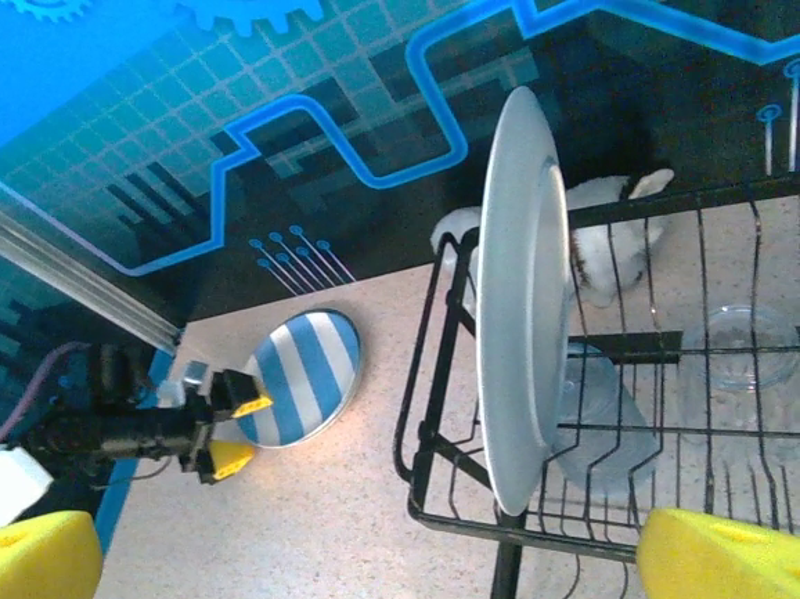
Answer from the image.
How would you describe where the white plate at column 525, row 280 is, relative to the fingers, on all three gripper axes?
=> 6.1 cm right; 0.1 cm up; 12.6 cm forward
